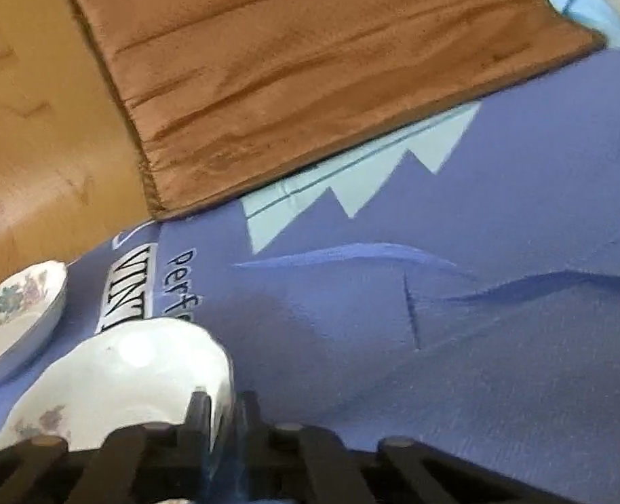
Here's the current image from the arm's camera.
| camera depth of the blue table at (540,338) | 14.8 centimeters. |
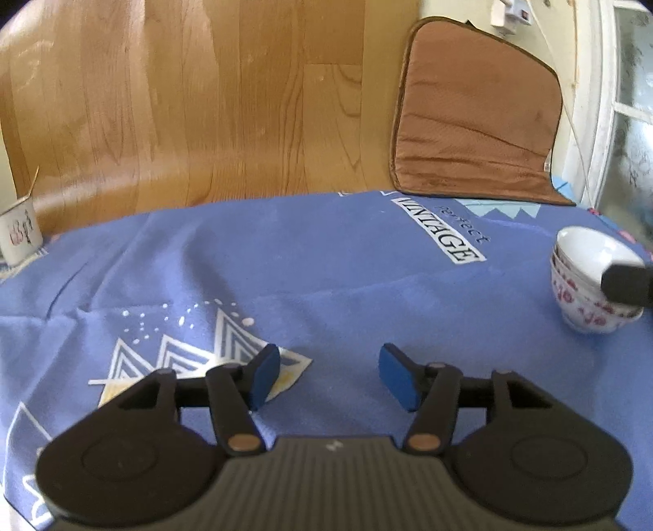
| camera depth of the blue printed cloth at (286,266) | 24.1 centimeters. |
